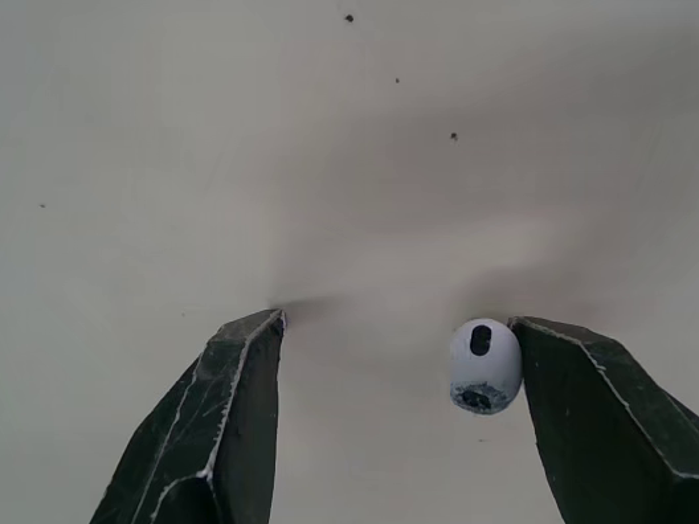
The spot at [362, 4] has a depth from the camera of eighty-six millimetres.
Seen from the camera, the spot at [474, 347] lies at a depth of ninety-seven millimetres.
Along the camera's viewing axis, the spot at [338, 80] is ninety-one millimetres out.
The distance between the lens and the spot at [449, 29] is eighty-six millimetres.
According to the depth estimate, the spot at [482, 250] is ninety-nine millimetres from the camera.
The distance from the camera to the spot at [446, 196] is ninety-seven millimetres.
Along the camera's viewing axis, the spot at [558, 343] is eighty-seven millimetres out.
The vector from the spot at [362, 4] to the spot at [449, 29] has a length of fifteen millimetres.
